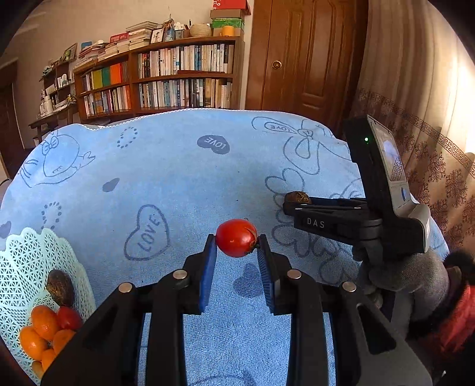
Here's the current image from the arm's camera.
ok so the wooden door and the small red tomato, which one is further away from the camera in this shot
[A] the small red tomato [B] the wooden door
B
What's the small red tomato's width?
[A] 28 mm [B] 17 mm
A
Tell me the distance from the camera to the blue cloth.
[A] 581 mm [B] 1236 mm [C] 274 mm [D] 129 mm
C
